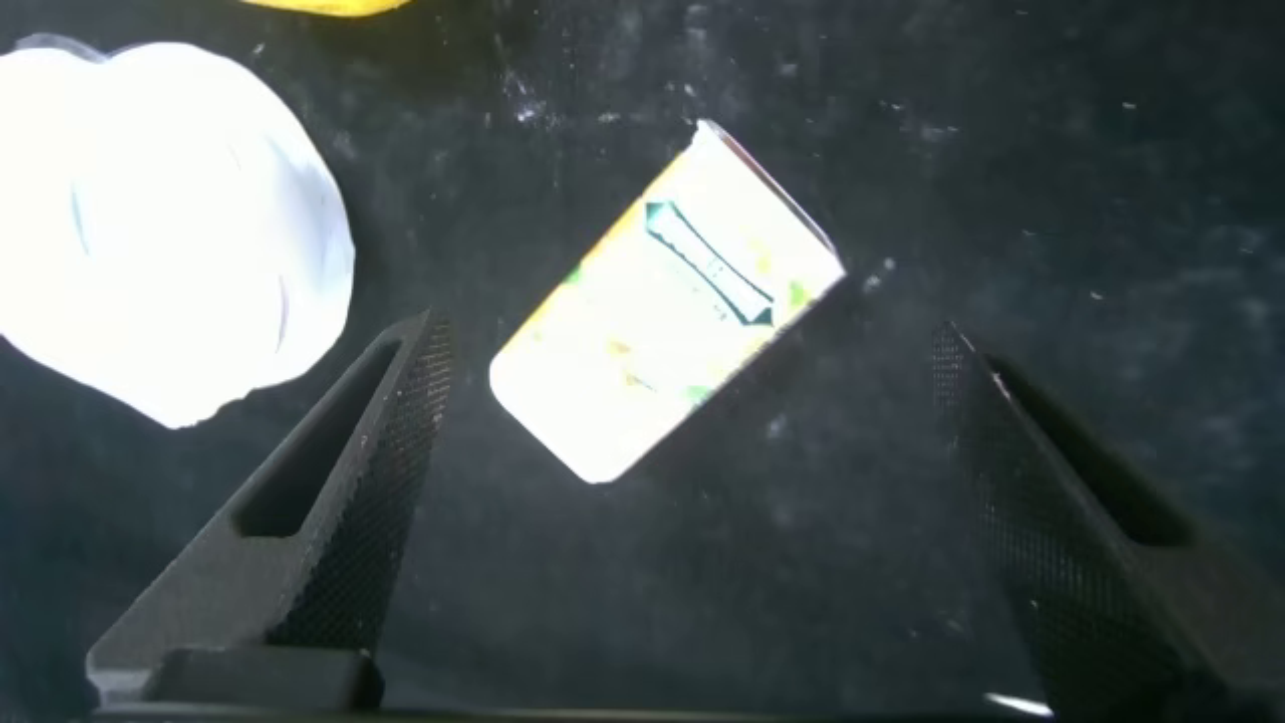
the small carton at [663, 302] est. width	1.6 in
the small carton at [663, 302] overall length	3.2 in
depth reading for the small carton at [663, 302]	5.6 in
